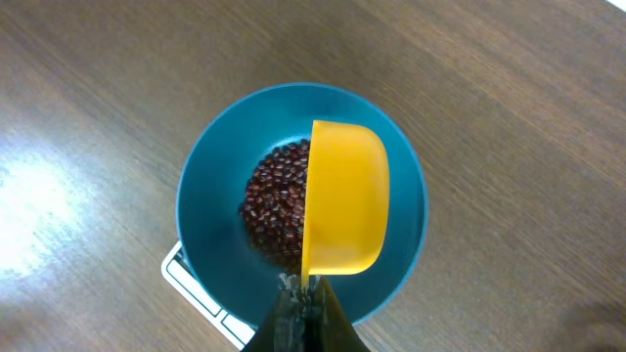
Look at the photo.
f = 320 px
From where the picture was taken, the spot at x=517, y=121 is about 30.4 centimetres away.
From where the picture was taken, the spot at x=145, y=285 is about 31.8 centimetres away.
From where the picture was taken, the spot at x=162, y=32 is about 35.1 centimetres away.
From where the picture was taken, the spot at x=107, y=59 is about 35.4 centimetres away.
